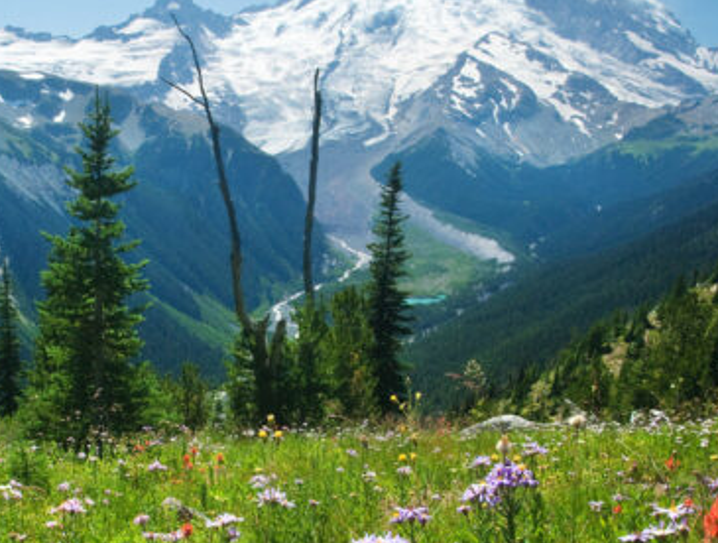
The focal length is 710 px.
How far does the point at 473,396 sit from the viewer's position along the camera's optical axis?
423 inches

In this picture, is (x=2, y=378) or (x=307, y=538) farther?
(x=2, y=378)

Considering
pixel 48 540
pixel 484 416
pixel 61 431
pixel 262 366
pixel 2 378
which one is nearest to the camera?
pixel 48 540

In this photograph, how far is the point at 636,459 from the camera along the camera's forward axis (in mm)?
7042

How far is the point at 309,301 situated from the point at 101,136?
11.0 m

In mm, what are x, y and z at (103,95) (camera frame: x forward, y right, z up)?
(27538, -9969, 6738)

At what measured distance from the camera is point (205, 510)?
521cm

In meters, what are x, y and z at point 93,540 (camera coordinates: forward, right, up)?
(4.20, -1.72, -1.74)

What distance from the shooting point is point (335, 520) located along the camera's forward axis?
4913 millimetres

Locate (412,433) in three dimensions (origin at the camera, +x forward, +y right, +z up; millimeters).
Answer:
(9079, 617, -2063)

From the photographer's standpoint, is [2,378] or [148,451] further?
[2,378]

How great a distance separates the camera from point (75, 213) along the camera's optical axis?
27.7 meters

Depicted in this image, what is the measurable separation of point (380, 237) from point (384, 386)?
11.1 meters

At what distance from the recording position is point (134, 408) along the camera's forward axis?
27222 mm

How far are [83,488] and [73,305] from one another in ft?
73.2

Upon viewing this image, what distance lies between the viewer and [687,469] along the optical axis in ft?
20.6

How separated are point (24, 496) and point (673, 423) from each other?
7.41m

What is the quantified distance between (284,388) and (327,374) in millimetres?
6297

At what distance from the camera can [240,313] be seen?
23781 millimetres

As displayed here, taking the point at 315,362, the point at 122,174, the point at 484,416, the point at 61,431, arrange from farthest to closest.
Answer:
the point at 315,362, the point at 122,174, the point at 61,431, the point at 484,416

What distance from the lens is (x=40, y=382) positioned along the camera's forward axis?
32.9m

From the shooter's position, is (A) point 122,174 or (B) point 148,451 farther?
(A) point 122,174

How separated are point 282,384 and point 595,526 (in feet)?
90.5
